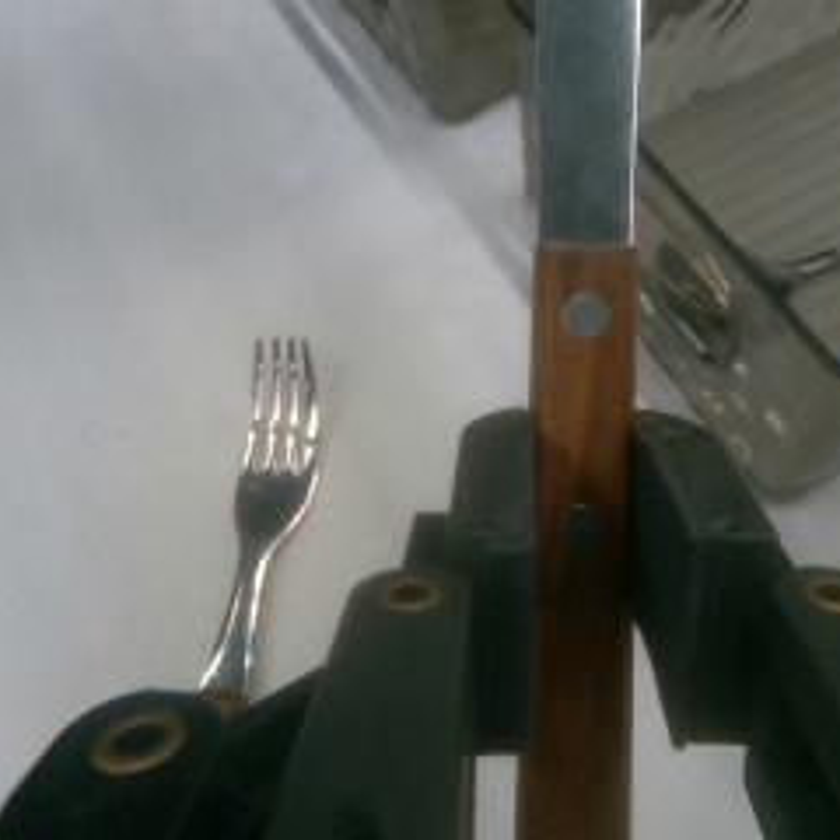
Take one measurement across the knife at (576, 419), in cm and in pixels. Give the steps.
Actual size ≈ 1.1 cm
Edges: (533, 419), (631, 420)
Size in pixels = √((631 - 533)² + (420 - 419)²) = 98 px
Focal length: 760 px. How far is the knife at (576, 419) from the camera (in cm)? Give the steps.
Distance = focal length × actual size / size in pixels = 760 × 1.1 / 98 = 8.5 cm
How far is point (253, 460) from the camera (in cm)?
23.8
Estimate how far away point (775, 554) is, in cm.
7.0
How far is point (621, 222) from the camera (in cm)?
8.6
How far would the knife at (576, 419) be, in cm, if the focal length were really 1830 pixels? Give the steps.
Distance = focal length × actual size / size in pixels = 1830 × 1.1 / 98 = 20.5 cm
